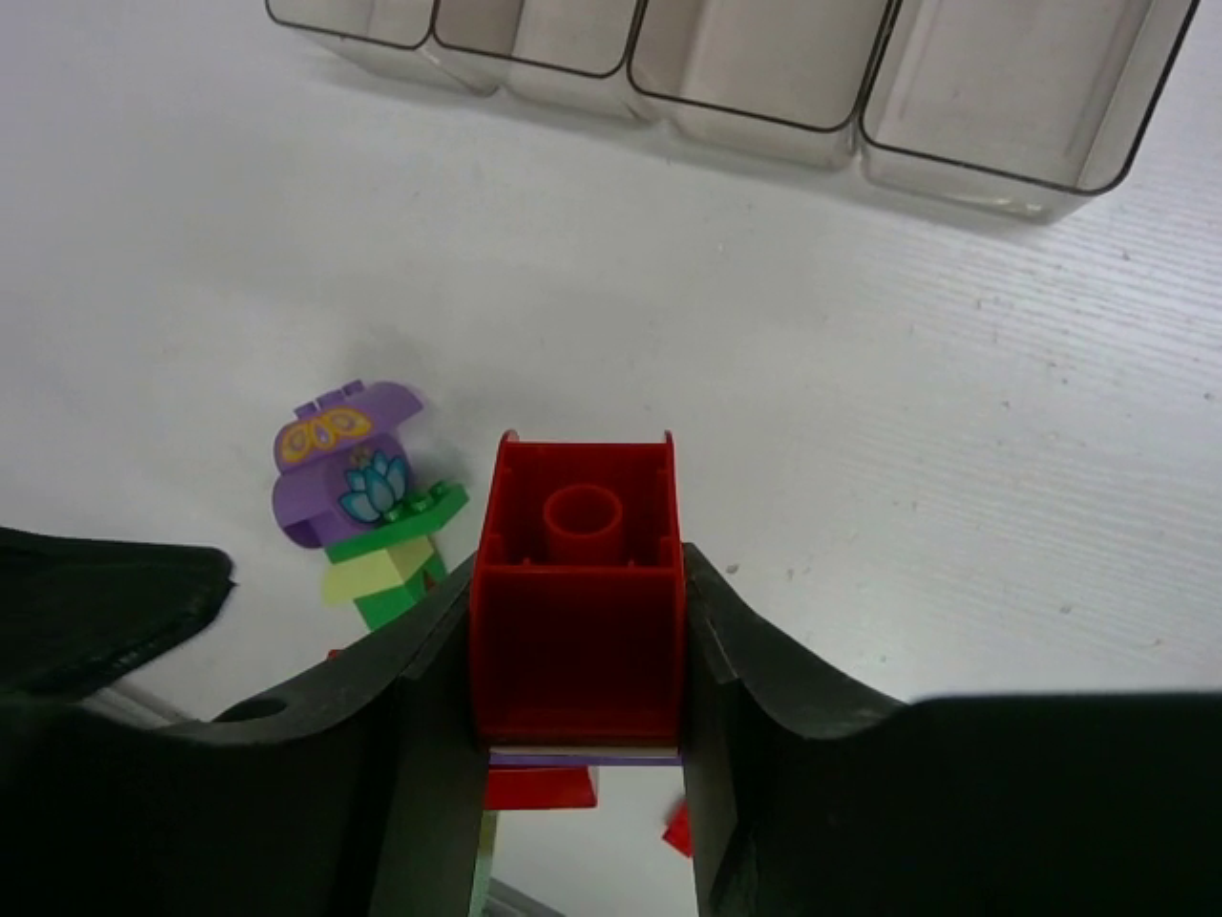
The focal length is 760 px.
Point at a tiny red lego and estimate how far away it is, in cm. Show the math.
Position in the image: (579, 564)
Edge pixels: (575, 743), (580, 445)
Span in pixels = √((580 - 575)² + (743 - 445)²) = 298 px
Actual span ≈ 5.3 cm
Depth = focal length × actual span / span in pixels = 760 × 5.3 / 298 = 13.5 cm
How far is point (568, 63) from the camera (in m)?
0.316
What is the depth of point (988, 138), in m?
0.272
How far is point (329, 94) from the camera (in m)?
0.354
